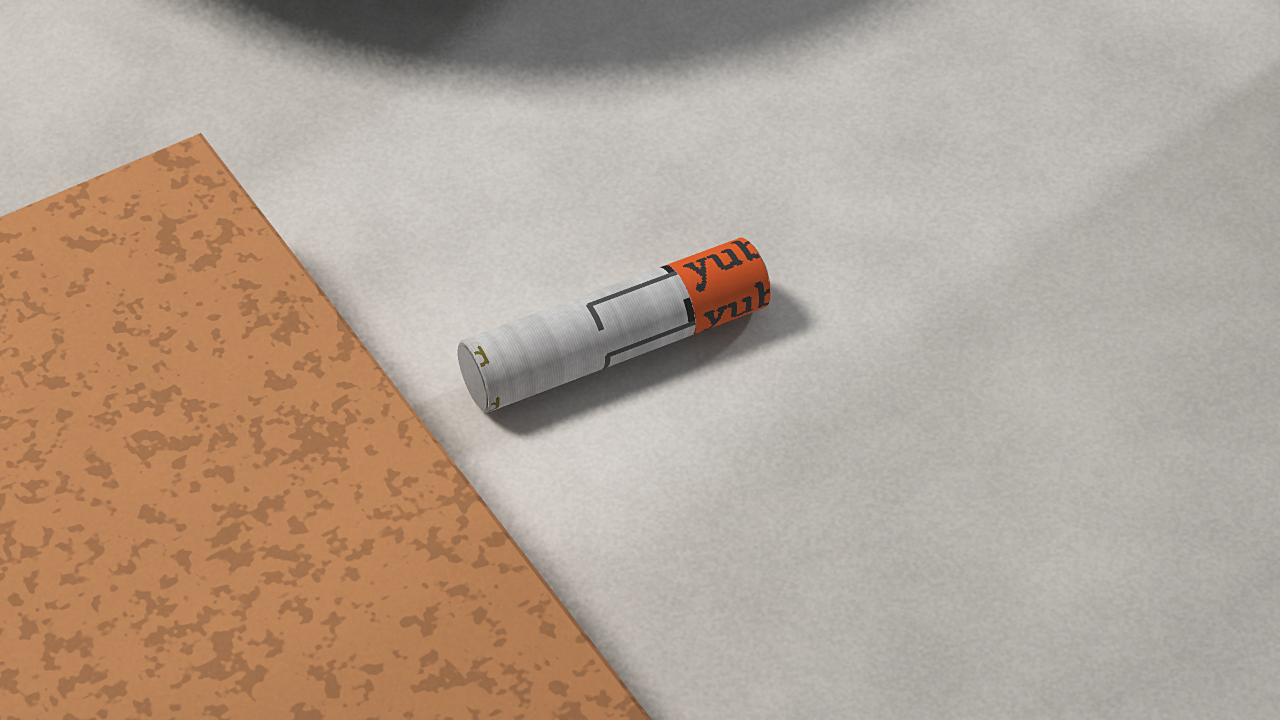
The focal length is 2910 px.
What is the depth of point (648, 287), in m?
0.402
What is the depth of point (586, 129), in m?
0.437
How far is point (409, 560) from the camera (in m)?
0.358
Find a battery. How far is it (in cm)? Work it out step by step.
Location: (613, 324)
Endpoints: (464, 380), (766, 268)
Size in the image = sqrt((766 - 464)^2 + (380 - 268)^2) = 322 px
Actual size ≈ 4.5 cm
Depth = focal length * actual size / size in the image = 2910 * 4.5 / 322 = 40.7 cm
